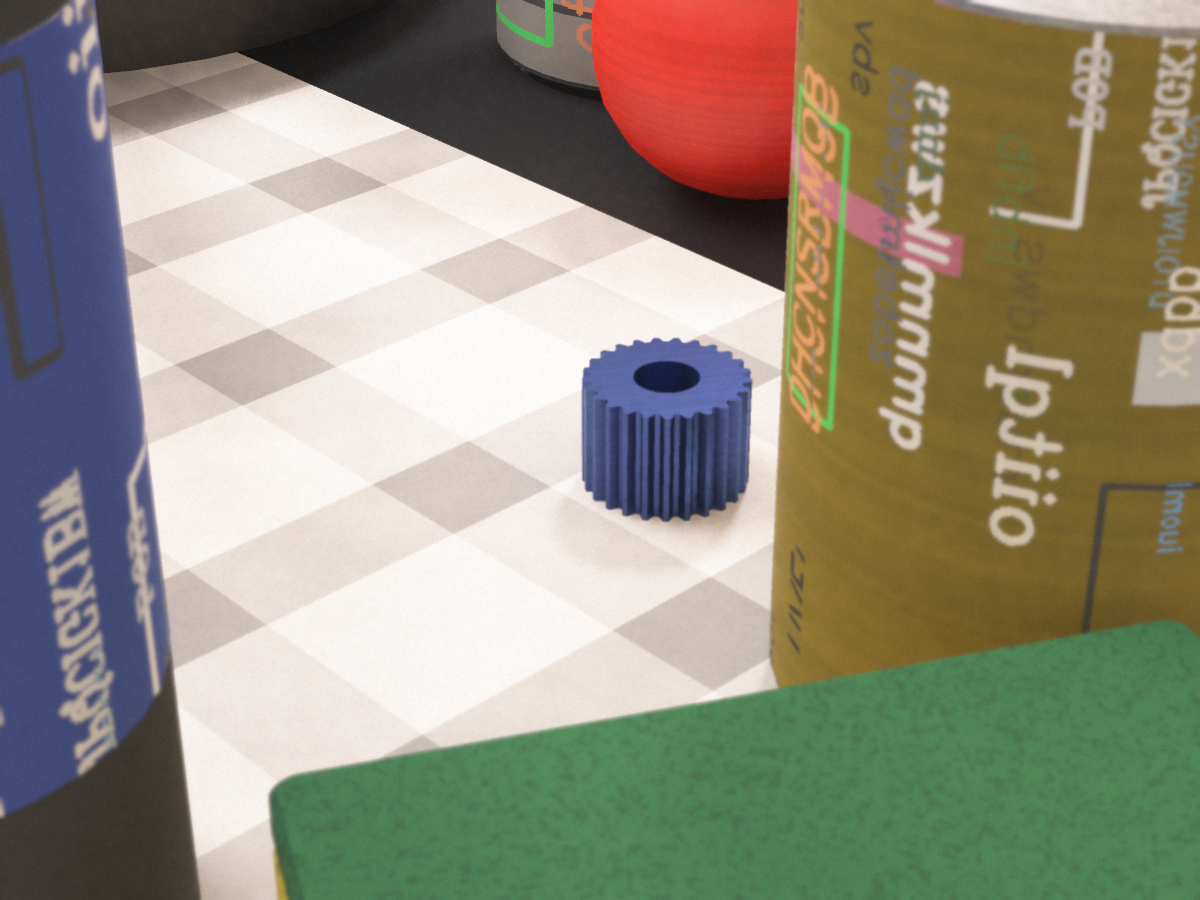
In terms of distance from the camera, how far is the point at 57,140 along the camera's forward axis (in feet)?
0.65

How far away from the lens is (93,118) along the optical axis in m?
0.20

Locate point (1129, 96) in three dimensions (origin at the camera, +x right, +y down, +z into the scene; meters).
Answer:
(0.052, -0.035, 0.221)

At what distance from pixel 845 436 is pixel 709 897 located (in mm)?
71

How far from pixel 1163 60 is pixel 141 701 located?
0.12m

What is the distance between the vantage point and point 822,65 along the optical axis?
246mm

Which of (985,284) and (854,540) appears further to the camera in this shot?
(854,540)

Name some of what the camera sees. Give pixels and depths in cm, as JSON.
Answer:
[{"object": "gear", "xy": [666, 428], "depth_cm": 33.0}]

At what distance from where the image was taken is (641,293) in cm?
40.5

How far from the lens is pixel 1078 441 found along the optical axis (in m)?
0.24

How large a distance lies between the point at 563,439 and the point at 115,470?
148 millimetres

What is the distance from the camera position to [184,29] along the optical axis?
19.54 inches

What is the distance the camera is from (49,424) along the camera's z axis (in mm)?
205

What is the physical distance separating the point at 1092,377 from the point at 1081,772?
4.3 centimetres

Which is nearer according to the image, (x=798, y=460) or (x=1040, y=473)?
(x=1040, y=473)

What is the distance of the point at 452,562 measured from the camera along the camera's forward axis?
329 mm

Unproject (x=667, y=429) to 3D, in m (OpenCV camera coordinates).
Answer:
(0.010, -0.003, 0.330)

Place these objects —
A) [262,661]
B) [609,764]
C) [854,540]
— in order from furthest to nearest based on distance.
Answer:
[262,661], [854,540], [609,764]
